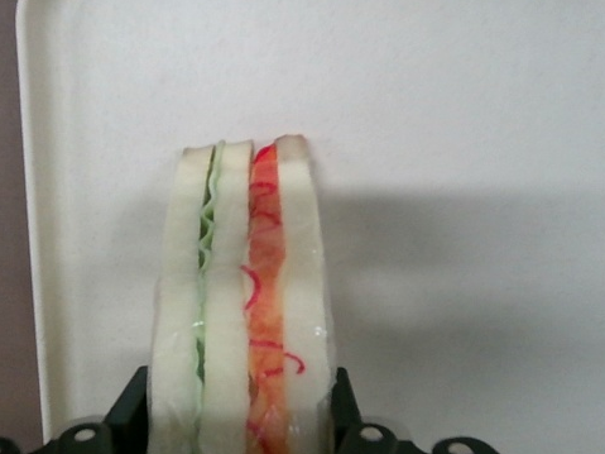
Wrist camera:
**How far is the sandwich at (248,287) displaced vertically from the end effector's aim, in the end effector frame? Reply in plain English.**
Offset is 4.1 cm up.

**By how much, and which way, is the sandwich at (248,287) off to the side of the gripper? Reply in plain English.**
It's 0.3 cm to the right.

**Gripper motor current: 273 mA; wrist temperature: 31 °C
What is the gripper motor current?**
The gripper motor current is 273 mA.

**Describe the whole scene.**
A wrapped sandwich with pale bread, a wavy green layer and a red-orange filling is between the black jaws of a gripper. Behind it is a plain off-white surface with a raised edge on the left, and a soft shadow falls to the right.

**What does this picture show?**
It shows a wrapped sandwich between two black gripper jaws, in front of an off-white surface.

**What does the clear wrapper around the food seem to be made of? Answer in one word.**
Plastic

